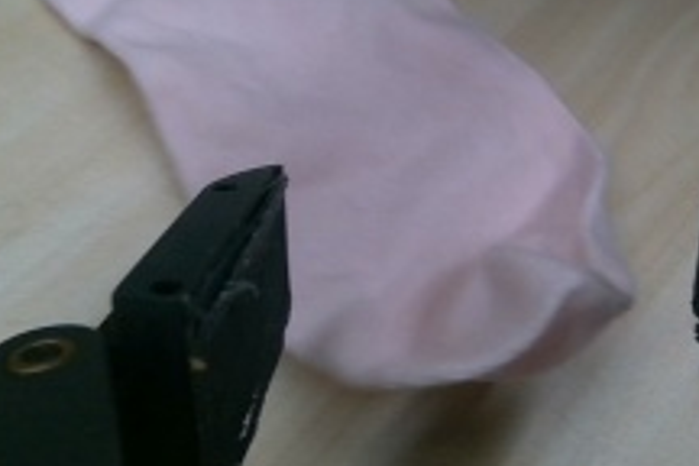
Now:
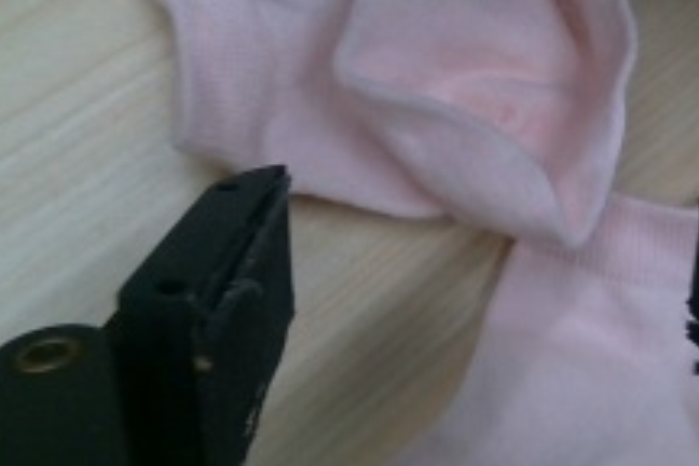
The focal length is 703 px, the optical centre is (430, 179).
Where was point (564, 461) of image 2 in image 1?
[400, 164]
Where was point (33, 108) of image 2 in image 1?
out of view
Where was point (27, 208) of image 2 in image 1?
out of view
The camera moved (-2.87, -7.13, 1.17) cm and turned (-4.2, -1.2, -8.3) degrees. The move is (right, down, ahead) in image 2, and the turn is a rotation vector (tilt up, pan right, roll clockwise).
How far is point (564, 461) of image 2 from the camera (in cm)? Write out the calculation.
Match in image 1: (400, 164)
Lens distortion: small
Corrected for the turn = (400, 164) rotated by (4.2, 1.2, 8.3) degrees = (421, 109)
Disparity in y = 109 − 461 = -352 px
Pixels from centre = 109 − 179 = -70 px
Depth = (focal length × move down − pixels from centre × move ahead) ÷ disparity = (703 × (-7.13) − (-70) × 1.17) ÷ (-352) = (-5012.39 − (-81.9)) ÷ (-352) = -4930.49 ÷ (-352) = 14.0 cm
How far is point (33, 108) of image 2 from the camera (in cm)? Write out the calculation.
Match in image 1: out of view, so can't triangulate
Depth ≈ 14.4 cm
